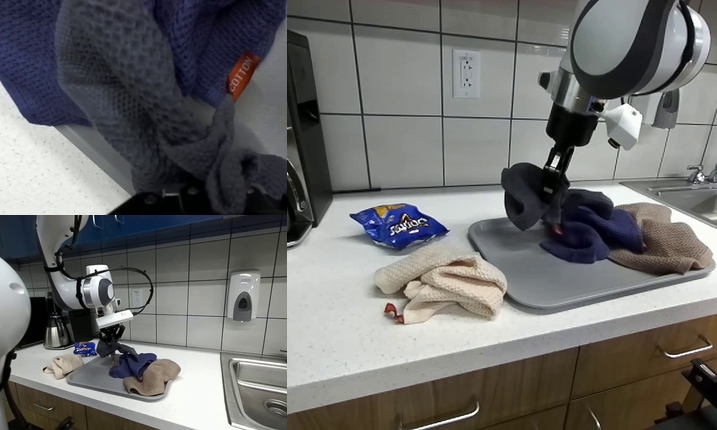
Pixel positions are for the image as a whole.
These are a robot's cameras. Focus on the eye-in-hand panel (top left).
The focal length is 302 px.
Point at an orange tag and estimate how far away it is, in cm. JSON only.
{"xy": [243, 74], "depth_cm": 22.5}
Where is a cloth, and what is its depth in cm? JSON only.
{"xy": [116, 54], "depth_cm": 13.0}
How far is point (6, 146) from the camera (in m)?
0.318
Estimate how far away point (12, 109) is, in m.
0.292
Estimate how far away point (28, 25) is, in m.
0.202
